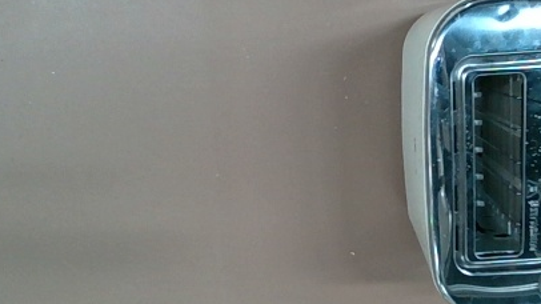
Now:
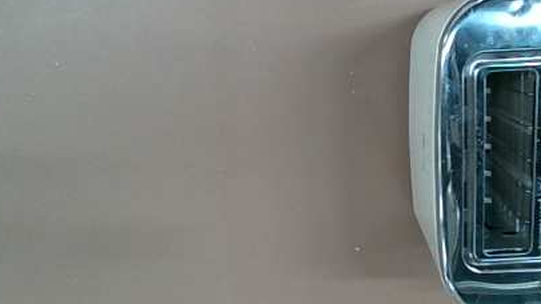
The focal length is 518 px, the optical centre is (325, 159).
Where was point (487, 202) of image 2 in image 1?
[479, 204]
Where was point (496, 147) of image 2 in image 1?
[488, 150]
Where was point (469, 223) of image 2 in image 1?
[461, 226]
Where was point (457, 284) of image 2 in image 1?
[450, 287]
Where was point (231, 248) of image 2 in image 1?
[227, 254]
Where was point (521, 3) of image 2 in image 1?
[507, 8]
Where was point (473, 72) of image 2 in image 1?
[461, 76]
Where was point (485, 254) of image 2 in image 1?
[477, 256]
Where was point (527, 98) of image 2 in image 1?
[515, 101]
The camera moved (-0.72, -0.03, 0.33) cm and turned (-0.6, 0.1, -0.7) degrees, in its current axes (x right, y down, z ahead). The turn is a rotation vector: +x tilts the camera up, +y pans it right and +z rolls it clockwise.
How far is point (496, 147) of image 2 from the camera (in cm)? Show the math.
In image 1: (488, 150)
Lens distortion: small
Corrected for the turn = (488, 150) rotated by (0.6, -0.1, 0.7) degrees = (487, 147)
Shift in x = 487 - 496 = -9 px, too small to triangulate
Depth ≈ 42.5 cm
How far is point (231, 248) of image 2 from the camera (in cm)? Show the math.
In image 1: (227, 254)
Lens distortion: small
Corrected for the turn = (227, 254) rotated by (0.6, -0.1, 0.7) degrees = (225, 247)
Shift in x = 225 - 231 = -6 px, too small to triangulate
Depth ≈ 58.3 cm
